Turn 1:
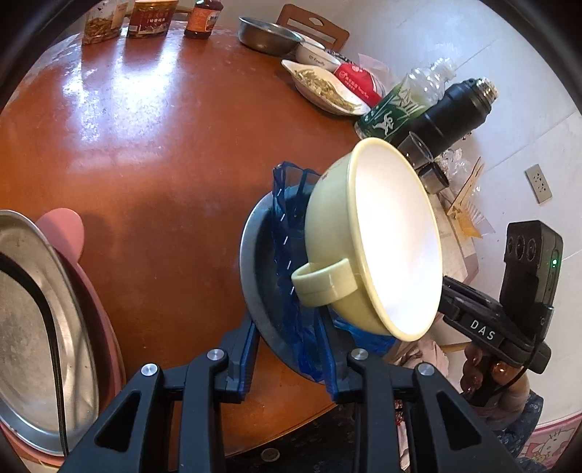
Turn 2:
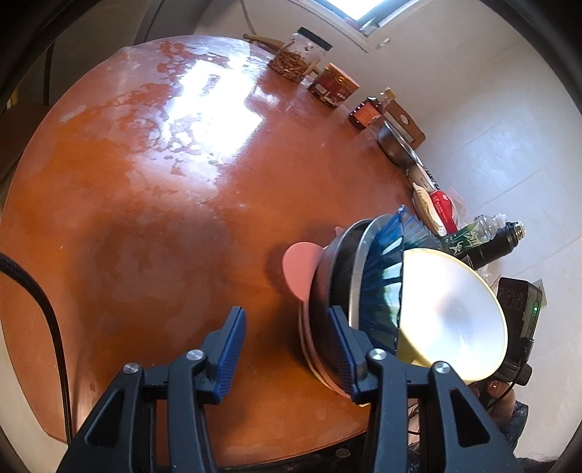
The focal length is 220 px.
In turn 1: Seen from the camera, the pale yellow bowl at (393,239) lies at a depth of 12 cm.
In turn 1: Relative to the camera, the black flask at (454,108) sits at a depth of 27 cm.
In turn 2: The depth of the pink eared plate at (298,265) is 15 cm.
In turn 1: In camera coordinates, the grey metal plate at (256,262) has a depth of 12 cm.
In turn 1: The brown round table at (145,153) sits 15 cm from the camera.
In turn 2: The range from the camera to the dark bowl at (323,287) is 13 cm.
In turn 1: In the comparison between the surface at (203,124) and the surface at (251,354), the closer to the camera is the surface at (251,354).
